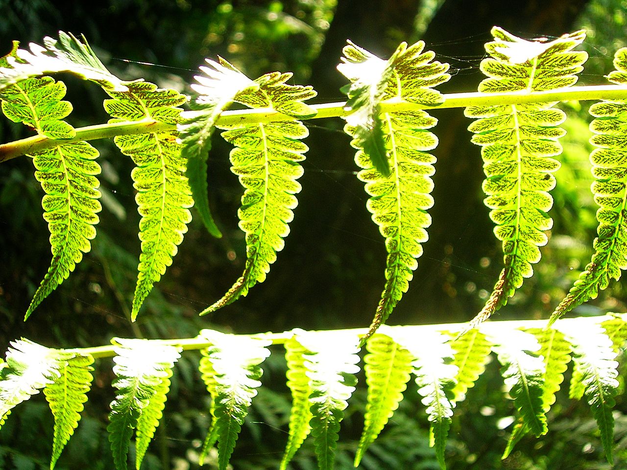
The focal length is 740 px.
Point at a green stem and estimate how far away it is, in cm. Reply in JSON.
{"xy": [361, 332], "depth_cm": 27.8}
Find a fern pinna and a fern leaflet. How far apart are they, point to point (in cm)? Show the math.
Fern pinna: at (395, 154), depth ≈ 25.9 cm
Fern leaflet: at (520, 149), depth ≈ 25.9 cm
Difference in the image plane ≈ 4.4 cm
Depth difference = 25.9 - 25.9 = 0.0 cm
Straight-line distance = √(difference in the image plane² + depth difference²) = √(4.4² + 0.0²) = 4.4 cm
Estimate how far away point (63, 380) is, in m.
0.258
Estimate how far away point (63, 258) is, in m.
0.263
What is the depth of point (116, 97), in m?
0.249
